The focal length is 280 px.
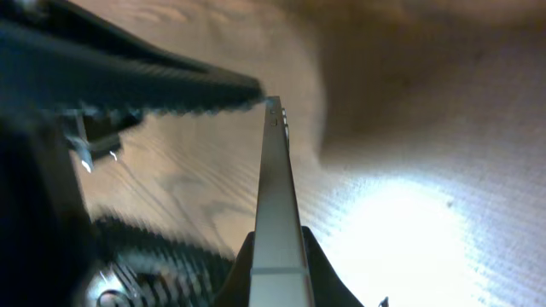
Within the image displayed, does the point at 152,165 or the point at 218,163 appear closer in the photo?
the point at 218,163

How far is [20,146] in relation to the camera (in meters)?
0.084

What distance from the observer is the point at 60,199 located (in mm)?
102

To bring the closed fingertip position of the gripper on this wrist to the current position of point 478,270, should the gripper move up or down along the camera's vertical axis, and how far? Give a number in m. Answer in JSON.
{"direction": "down", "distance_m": 0.034}

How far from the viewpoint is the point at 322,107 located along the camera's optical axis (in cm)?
21.6

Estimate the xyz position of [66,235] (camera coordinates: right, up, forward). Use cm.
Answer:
(-7.9, -3.2, 10.6)

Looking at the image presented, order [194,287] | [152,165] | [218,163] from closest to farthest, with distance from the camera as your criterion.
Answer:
[194,287] < [218,163] < [152,165]

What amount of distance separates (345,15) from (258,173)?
15.3 centimetres

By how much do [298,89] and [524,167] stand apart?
5.94 inches

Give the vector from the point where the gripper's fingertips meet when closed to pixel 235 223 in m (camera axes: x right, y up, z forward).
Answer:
(-0.038, -0.043, 0.204)

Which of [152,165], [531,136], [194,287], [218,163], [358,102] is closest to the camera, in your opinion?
[194,287]

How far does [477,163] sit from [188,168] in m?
0.291

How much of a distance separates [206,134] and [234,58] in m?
0.092

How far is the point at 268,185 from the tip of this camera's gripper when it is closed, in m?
0.023

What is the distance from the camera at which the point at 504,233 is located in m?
0.150

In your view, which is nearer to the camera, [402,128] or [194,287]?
[194,287]

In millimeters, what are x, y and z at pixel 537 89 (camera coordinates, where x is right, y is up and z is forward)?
(132, 31, 136)

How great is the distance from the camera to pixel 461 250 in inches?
6.47

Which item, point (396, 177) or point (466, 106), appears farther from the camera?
point (396, 177)

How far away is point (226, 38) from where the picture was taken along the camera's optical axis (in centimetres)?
27.8

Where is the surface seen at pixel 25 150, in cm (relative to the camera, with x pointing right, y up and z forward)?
(-7.7, 0.1, 8.6)

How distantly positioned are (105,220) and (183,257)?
0.142 ft

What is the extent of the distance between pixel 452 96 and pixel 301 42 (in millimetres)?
116

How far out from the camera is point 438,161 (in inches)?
6.59

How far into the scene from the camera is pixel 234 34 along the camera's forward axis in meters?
0.270

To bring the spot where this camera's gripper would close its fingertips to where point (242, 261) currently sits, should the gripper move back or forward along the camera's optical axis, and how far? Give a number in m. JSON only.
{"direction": "back", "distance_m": 0.019}

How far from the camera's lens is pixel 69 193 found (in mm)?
108
